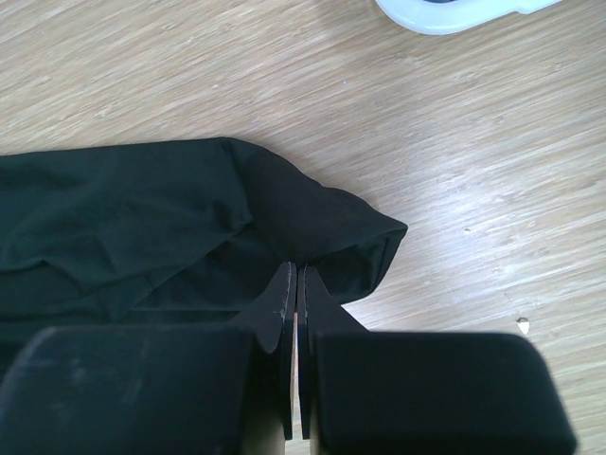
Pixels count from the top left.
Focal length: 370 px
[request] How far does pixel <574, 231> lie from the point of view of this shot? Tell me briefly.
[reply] It's about 28.2 cm away.
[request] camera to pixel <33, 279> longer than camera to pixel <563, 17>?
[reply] yes
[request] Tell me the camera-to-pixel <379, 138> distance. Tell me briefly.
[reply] That's 28.9 cm.
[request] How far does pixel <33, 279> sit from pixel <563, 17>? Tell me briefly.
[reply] Roughly 48.6 cm in a straight line.
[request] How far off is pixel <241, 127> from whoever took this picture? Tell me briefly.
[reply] It's roughly 30.1 cm from the lens.
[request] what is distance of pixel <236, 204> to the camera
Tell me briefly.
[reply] I'd say 30.8 cm.
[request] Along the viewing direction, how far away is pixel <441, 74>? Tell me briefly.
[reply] It's about 27.7 cm away.
